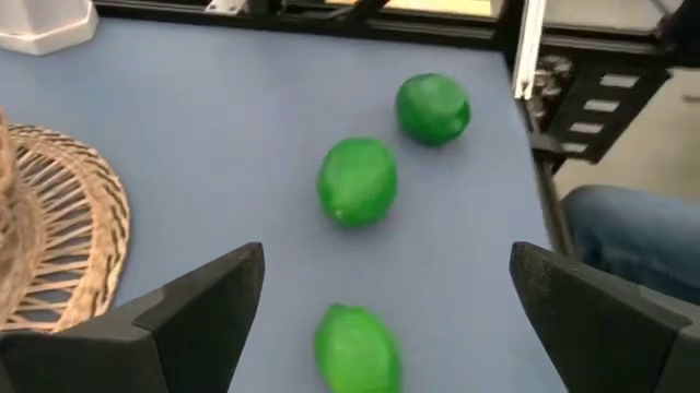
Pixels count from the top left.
Which side of the photo, bottom or top, should a crop start from so that the green lime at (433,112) disappears before the fruit at (358,360)?
Top.
If the fruit at (358,360) and the green lime swapped places, would the fruit at (358,360) end up closer to the camera than it is now?
No.
Turn the image upside down: which of the green lime or the fruit at (358,360) would now appear higher?
The fruit.
